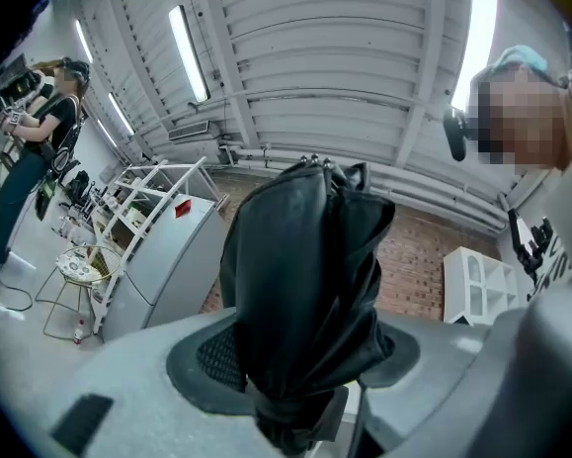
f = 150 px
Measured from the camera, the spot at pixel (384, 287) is 111 cm away.
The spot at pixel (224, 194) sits 209 cm from the camera.
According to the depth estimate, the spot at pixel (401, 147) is 123 cm from the camera.
